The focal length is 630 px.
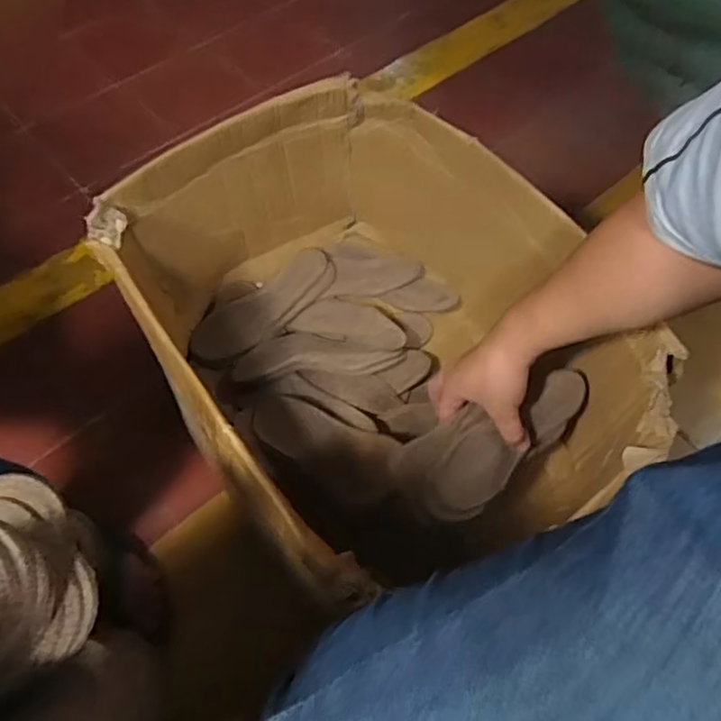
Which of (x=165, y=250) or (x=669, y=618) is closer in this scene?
(x=669, y=618)

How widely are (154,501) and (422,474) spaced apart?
0.39 metres

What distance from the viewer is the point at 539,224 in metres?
0.74

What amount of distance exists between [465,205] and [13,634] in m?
0.72

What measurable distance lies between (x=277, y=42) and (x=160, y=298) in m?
0.78

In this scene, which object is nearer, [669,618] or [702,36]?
[669,618]

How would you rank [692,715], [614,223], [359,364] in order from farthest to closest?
[359,364] → [614,223] → [692,715]

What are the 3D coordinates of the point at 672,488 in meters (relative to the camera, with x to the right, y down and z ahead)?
(0.159, 0.065, 0.321)

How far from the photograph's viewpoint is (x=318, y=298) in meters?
0.97

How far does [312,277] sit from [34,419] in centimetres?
44.8

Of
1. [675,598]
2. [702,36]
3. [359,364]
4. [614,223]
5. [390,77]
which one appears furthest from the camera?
[390,77]

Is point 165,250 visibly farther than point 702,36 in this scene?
No

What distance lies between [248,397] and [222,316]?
15.5 centimetres

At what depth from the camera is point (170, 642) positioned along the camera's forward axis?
74.5 centimetres

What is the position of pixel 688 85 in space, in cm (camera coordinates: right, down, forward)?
(55.8, -46.9, 107.3)

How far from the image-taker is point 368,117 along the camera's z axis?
0.81 meters

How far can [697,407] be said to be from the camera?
96.0 cm

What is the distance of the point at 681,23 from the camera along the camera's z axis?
1.01m

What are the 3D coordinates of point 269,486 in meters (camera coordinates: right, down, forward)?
(-0.078, 0.107, 0.536)

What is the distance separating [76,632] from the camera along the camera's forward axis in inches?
10.57

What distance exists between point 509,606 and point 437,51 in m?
1.33

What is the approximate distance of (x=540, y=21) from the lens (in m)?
1.41

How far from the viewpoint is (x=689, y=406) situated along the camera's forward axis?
0.96 m
